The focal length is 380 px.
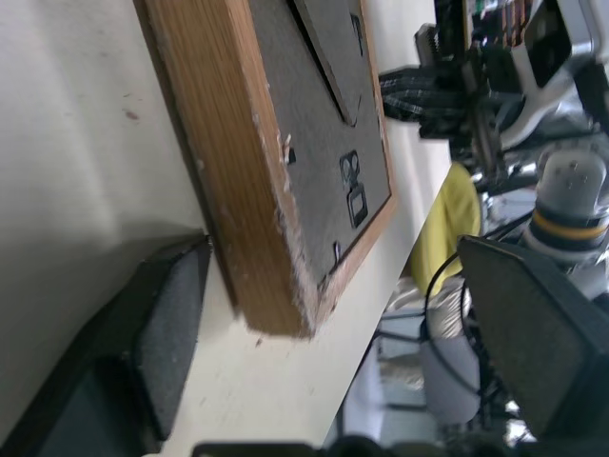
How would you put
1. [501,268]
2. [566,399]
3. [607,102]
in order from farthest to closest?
[607,102], [501,268], [566,399]

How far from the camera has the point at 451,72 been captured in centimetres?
22.3

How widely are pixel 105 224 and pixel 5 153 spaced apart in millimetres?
22

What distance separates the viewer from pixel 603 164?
0.267m

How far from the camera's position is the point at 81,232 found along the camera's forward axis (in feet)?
0.254

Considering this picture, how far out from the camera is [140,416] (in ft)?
0.216

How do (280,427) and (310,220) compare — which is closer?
(310,220)

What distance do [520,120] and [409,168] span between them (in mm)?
121

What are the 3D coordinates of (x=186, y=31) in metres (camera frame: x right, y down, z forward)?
(-0.028, -0.047, 0.087)

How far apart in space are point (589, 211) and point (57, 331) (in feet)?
1.179

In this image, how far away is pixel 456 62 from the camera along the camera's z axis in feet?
0.747

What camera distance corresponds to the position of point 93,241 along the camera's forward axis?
0.261 feet

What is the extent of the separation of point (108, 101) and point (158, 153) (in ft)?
0.053

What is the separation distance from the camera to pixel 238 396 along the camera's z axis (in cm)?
11.8

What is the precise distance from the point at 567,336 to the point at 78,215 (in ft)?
0.311

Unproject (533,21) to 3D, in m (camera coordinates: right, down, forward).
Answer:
(0.130, -0.119, 0.210)

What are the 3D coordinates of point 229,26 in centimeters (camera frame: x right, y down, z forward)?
(-1.7, -4.6, 8.3)

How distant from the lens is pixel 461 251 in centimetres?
10.7

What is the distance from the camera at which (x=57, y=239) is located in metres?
0.073

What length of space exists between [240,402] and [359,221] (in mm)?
80

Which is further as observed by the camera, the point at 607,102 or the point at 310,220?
the point at 607,102

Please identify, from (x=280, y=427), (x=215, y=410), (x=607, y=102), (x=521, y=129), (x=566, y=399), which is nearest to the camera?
(x=566, y=399)
